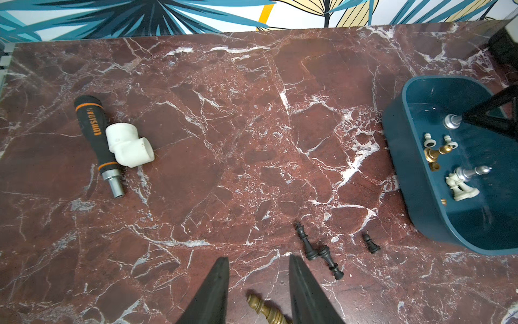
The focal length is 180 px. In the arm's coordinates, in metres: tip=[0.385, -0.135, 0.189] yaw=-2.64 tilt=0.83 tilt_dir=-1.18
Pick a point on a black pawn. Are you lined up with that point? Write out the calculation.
Black pawn: pixel (371, 244)
Going straight down, the gripper lands at: (244, 244)
Offset right in the picture: about 0.183 m
Offset up in the picture: about -0.001 m
Picture right, in the arm's axes = (cos(yaw), sin(yaw)) = (cos(-2.64), sin(-2.64)) = (-0.877, -0.481)
Picture up, in the arm's axes = (-sin(yaw), cos(yaw)) = (0.481, -0.877)
Move = offset right * picture right + offset up * picture up = 0.183 * (-0.877, -0.481) + (-0.001) * (0.481, -0.877) = (-0.161, -0.087) m
Goal = tip + move = (0.385, -0.135) + (-0.161, -0.087) = (0.224, -0.222) m
Length of the move = sqrt((-0.161)^2 + (-0.087)^2) = 0.183 m
Lined up (within 0.02 m)? 0.183 >= 0.02, so no
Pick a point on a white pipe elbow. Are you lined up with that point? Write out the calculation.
White pipe elbow: pixel (129, 145)
Going straight down, the gripper lands at: (244, 244)
Offset right in the picture: about -0.164 m
Offset up in the picture: about 0.122 m
Picture right, in the arm's axes = (cos(yaw), sin(yaw)) = (cos(-2.64), sin(-2.64)) = (-0.877, -0.481)
Picture up, in the arm's axes = (-sin(yaw), cos(yaw)) = (0.481, -0.877)
Move = offset right * picture right + offset up * picture up = -0.164 * (-0.877, -0.481) + 0.122 * (0.481, -0.877) = (0.203, -0.028) m
Goal = tip + move = (0.385, -0.135) + (0.203, -0.028) = (0.588, -0.163) m
Length of the move = sqrt(0.203^2 + (-0.028)^2) = 0.205 m
Lined up (within 0.02 m)? 0.205 >= 0.02, so no
